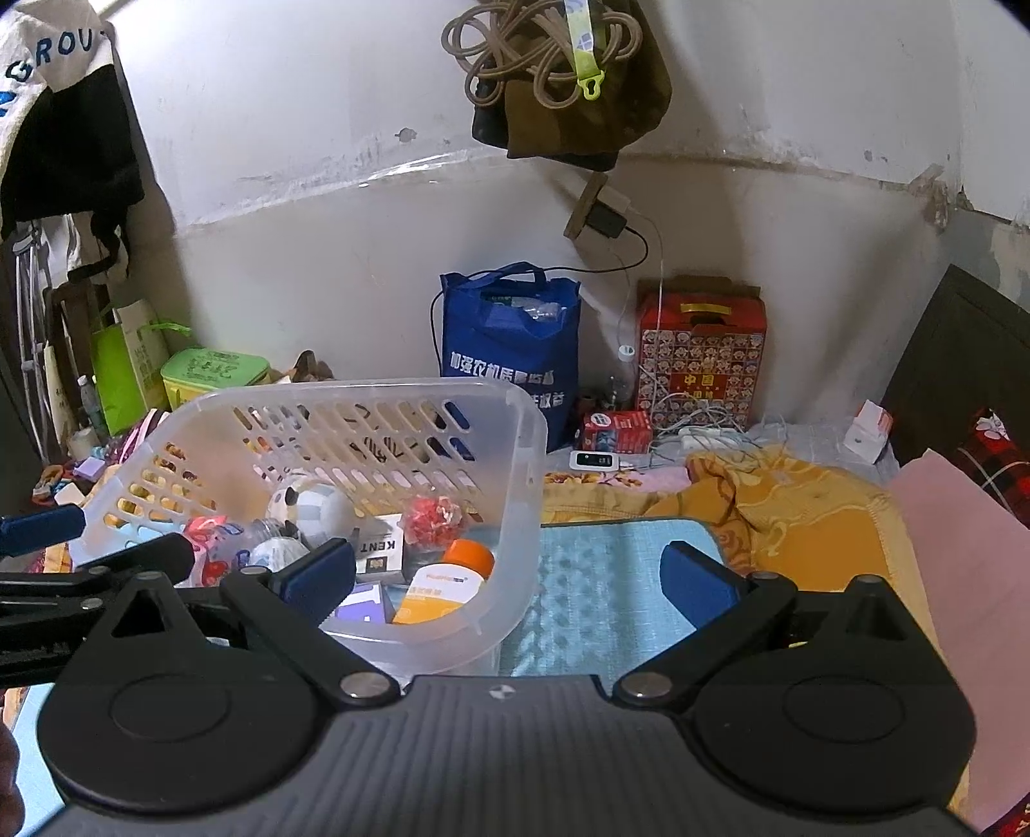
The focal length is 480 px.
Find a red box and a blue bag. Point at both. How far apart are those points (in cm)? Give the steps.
Red box: pixel (702, 349), depth ≈ 87.8 cm
Blue bag: pixel (491, 338), depth ≈ 80.5 cm
Gap across the image ≈ 40.7 cm
Depth gap = 87.8 - 80.5 = 7.3 cm
Total distance = √(gap across the image² + depth gap²) = √(40.7² + 7.3²) = 41.3 cm
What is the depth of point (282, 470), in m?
0.36
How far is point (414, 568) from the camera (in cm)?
31.5
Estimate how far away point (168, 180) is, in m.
0.79
